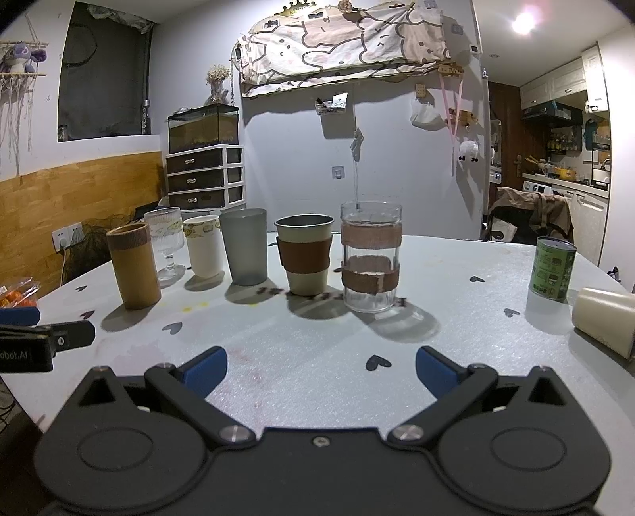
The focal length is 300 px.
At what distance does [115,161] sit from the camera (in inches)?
42.52

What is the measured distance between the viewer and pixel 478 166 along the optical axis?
41.53 inches

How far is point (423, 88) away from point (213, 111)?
2.940ft

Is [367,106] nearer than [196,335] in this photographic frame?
No

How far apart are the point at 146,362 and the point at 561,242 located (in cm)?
59.1

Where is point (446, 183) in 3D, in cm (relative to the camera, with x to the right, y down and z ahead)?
(51.1, -38.8, 112.4)

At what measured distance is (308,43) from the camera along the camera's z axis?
99.9 centimetres

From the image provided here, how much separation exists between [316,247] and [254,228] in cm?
10.3

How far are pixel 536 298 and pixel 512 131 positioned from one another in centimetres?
319.1

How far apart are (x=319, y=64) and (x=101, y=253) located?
1.17 m

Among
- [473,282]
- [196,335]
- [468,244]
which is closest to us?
[196,335]

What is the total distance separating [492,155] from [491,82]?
2.828ft

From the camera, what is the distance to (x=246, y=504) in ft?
0.12

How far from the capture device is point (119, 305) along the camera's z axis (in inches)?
15.26

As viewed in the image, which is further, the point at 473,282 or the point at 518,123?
the point at 518,123

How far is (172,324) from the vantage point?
13.35 inches

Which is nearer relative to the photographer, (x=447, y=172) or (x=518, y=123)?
(x=447, y=172)

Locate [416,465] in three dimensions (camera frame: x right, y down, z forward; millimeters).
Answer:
(18, 37, 46)

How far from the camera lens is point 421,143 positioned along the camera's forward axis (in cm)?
108.9

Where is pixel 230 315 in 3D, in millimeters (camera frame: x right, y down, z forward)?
(-121, 51, 363)

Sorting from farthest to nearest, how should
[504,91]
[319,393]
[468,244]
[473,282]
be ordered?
[504,91]
[468,244]
[473,282]
[319,393]

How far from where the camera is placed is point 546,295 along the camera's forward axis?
35.4 cm

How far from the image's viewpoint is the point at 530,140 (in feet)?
7.99
